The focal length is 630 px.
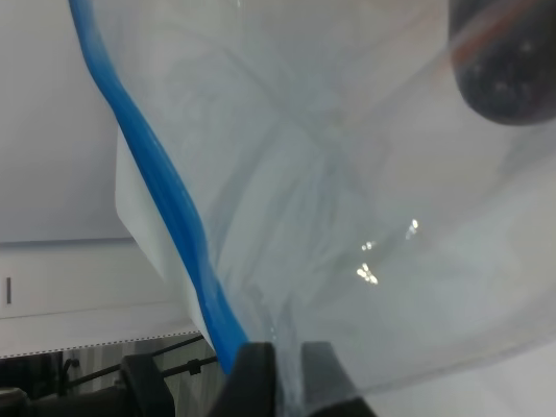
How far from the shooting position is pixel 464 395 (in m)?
0.301

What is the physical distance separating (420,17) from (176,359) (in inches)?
72.94

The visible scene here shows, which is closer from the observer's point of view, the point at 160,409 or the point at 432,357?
the point at 432,357

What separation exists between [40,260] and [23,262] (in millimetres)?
39

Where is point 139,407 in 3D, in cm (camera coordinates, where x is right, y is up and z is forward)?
(-12.9, -18.5, 58.0)

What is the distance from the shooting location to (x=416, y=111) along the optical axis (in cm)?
33.9

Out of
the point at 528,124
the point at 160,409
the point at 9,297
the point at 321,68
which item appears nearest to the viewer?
the point at 528,124

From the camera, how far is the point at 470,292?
11.99 inches

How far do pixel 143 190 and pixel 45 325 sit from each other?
3.405 feet

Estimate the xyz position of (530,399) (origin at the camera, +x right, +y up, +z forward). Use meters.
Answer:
(0.043, -0.032, 0.108)

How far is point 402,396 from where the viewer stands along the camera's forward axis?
33.3cm

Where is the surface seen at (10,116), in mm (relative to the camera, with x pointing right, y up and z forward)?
(-360, 124, 851)

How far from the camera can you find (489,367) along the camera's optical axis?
0.293 m

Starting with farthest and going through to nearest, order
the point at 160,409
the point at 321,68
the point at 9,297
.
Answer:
the point at 9,297 > the point at 160,409 > the point at 321,68

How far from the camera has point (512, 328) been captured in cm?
28.3

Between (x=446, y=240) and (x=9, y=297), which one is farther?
(x=9, y=297)

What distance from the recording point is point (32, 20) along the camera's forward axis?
0.787 meters

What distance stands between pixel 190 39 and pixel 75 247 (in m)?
1.152

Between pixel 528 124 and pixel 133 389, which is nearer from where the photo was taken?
pixel 528 124

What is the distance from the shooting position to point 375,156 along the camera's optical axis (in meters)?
0.363

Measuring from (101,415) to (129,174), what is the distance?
13.61 inches

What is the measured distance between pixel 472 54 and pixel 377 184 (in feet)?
0.289

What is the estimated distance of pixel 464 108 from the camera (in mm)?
312
